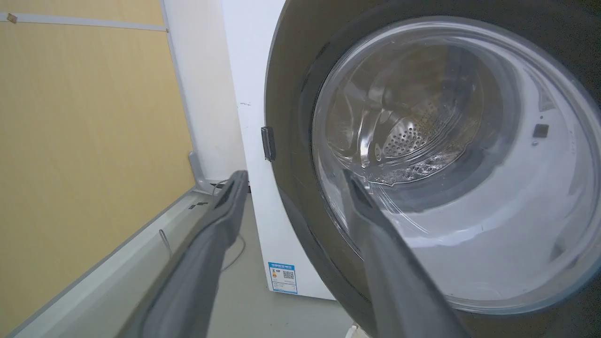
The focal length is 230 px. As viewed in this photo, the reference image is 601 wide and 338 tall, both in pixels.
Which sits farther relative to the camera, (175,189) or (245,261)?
(175,189)

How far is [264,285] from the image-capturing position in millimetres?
677

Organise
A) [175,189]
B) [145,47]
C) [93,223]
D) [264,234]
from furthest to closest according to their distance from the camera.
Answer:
[175,189] → [145,47] → [93,223] → [264,234]

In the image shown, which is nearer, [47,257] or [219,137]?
[47,257]

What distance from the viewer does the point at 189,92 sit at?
1004mm

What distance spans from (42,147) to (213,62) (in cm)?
61.0

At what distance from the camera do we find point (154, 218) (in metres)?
0.918

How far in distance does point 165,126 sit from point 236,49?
0.714m

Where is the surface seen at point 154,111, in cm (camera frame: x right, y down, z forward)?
(-55.7, -20.1, 88.0)

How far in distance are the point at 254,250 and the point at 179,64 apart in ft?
2.695

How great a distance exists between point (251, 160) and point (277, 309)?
0.427 m

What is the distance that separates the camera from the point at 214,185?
46.92 inches

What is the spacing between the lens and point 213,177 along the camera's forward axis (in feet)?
3.893

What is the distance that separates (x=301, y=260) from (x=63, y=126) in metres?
0.736

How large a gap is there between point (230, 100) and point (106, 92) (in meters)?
0.423

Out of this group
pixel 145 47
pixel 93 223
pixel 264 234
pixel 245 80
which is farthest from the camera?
pixel 145 47

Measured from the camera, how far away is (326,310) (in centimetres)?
58.7

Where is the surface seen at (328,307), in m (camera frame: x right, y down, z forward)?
(0.082, 0.379, 0.595)

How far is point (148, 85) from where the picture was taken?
0.843 meters

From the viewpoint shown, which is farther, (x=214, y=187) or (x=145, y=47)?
(x=214, y=187)

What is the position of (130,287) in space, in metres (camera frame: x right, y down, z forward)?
(-0.537, 0.399, 0.714)

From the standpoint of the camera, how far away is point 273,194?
1.579 ft

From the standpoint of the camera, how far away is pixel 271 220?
51.2 cm
